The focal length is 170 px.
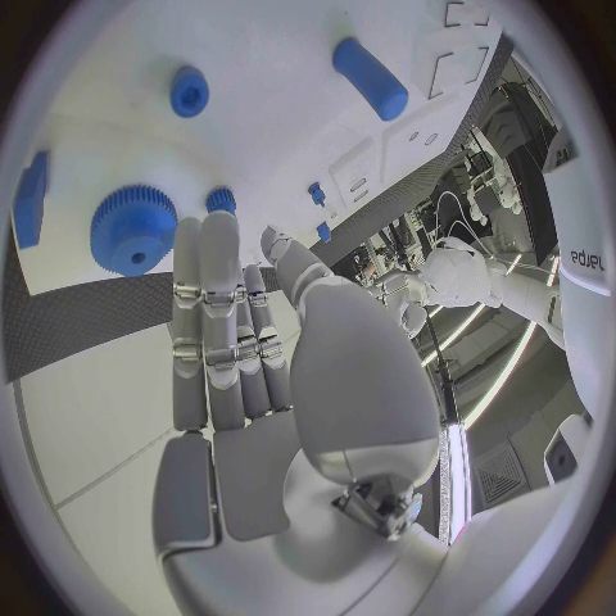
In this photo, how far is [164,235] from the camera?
3.40 inches

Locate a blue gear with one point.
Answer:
(135,227)

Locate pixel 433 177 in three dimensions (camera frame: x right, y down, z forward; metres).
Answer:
(0.388, -0.311, 0.375)

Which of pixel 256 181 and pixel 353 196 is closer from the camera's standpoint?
pixel 256 181

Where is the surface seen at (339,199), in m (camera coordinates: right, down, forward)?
(0.051, -0.121, 0.222)

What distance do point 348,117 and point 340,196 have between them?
118 millimetres

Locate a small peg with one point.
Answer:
(221, 199)

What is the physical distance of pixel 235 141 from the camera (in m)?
0.079

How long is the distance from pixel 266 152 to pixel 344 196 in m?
0.150

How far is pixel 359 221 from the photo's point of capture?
1.263 feet

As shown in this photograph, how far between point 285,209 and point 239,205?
0.202 feet

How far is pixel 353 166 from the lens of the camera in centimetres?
16.2

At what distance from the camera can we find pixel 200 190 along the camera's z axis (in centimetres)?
9.5

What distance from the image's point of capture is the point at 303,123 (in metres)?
0.089

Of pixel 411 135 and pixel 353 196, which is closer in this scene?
pixel 411 135

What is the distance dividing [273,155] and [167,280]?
0.521ft

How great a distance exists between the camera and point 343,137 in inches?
4.66

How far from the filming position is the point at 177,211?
0.314 feet

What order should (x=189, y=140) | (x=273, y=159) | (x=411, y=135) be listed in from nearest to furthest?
(x=189, y=140) → (x=273, y=159) → (x=411, y=135)
